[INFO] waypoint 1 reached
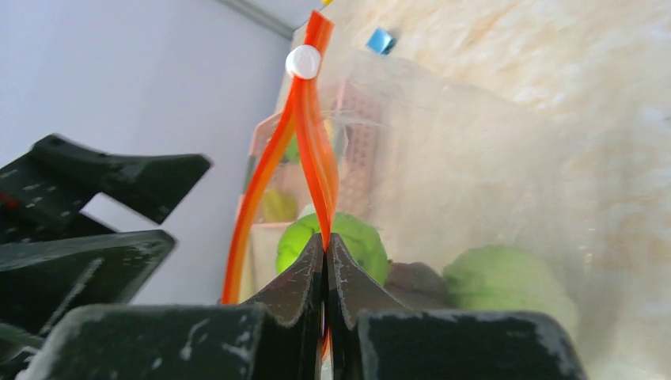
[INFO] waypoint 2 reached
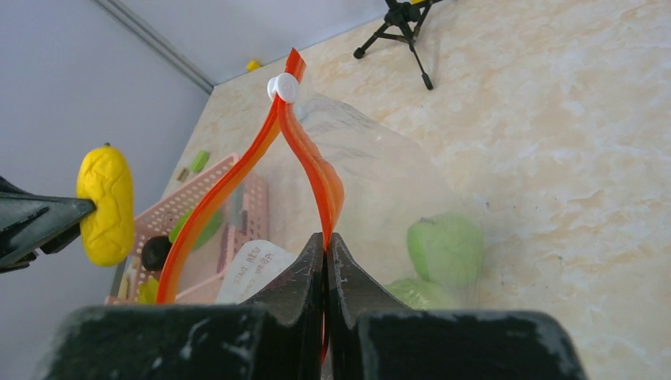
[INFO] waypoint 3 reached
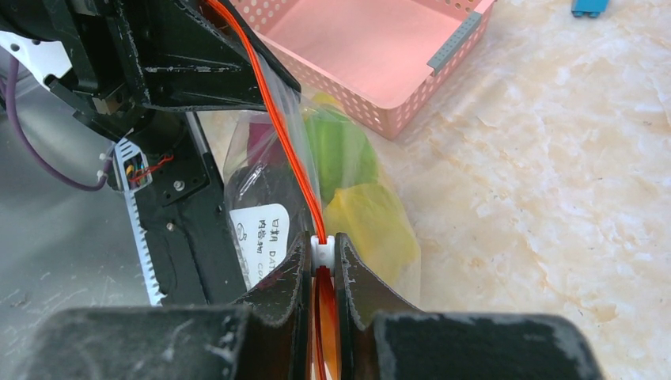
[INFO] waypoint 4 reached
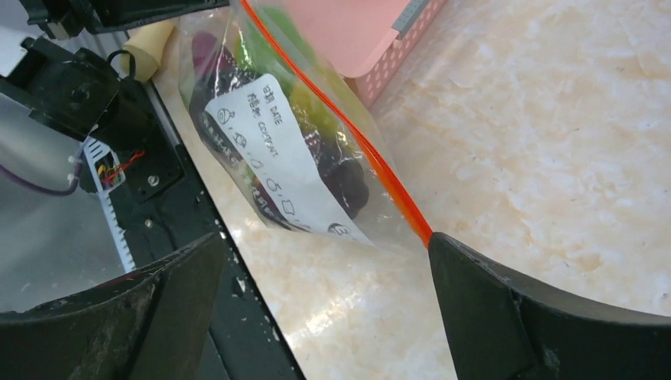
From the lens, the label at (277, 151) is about 8.5 in away.
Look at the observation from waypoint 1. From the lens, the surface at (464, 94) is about 15.5 in away.
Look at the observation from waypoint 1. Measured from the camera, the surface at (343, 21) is 27.1 in away.
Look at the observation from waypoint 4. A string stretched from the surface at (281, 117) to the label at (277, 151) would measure 0.8 in.
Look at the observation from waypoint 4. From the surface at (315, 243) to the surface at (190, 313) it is 10.1 in.
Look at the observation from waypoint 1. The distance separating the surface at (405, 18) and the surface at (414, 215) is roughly 12.5 in.
